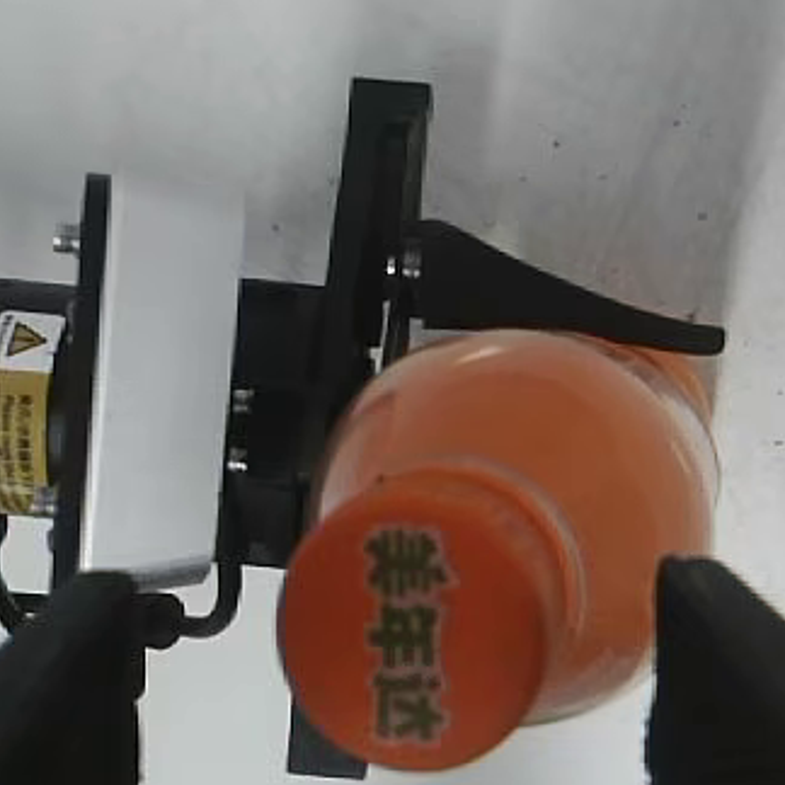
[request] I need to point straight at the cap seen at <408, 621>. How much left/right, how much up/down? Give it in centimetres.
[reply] right by 0.1, then up by 0.4
